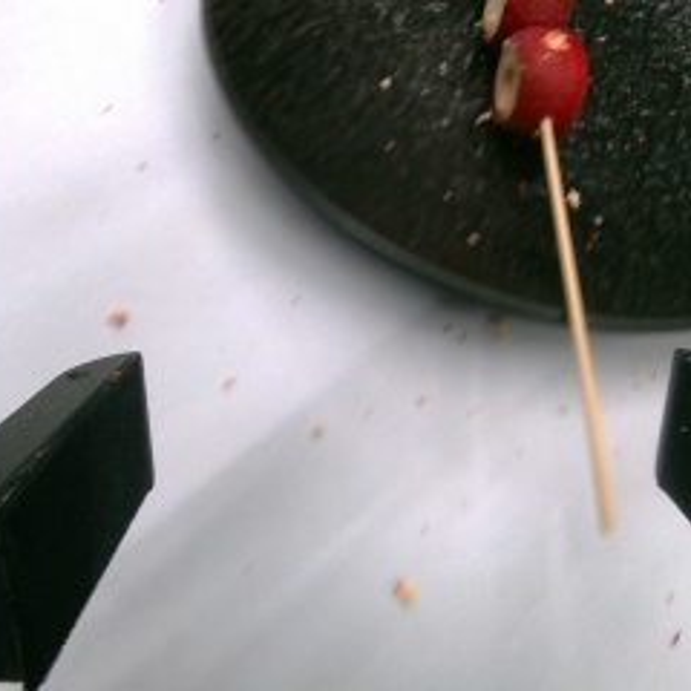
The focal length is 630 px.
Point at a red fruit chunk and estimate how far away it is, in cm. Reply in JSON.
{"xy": [545, 59], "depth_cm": 16.1}
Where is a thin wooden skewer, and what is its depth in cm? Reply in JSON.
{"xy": [606, 493], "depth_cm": 14.9}
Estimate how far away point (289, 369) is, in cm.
15.4
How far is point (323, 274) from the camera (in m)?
0.166
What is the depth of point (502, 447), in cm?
15.2
